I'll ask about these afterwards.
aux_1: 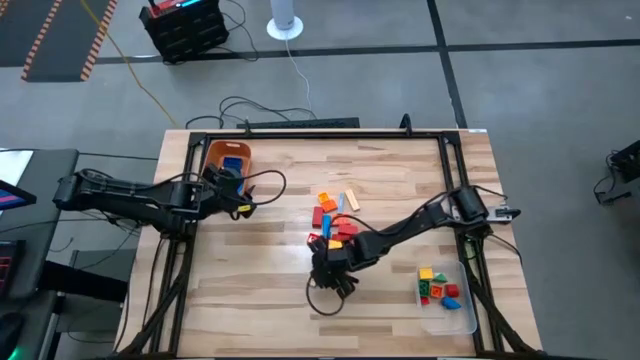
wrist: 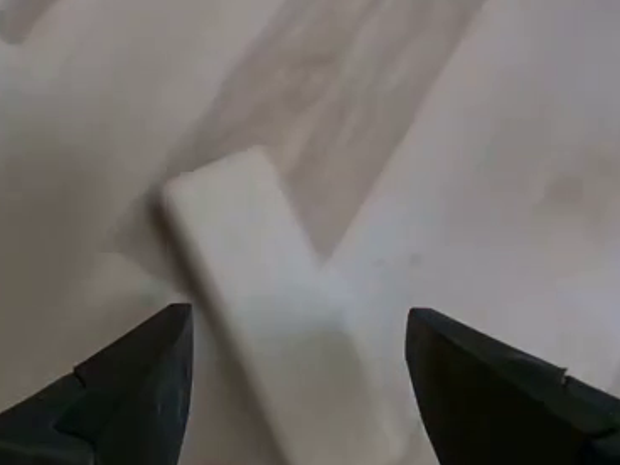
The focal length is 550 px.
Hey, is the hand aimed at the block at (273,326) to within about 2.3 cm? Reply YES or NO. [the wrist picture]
YES
